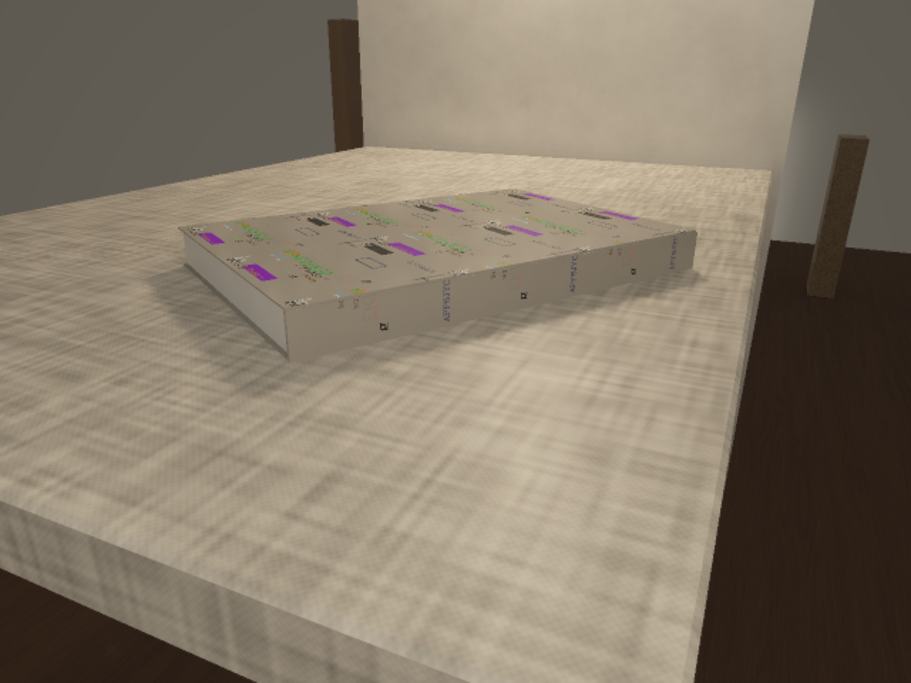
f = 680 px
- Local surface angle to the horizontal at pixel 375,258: 0 degrees
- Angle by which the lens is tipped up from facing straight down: 68 degrees
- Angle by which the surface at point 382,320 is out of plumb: 0 degrees
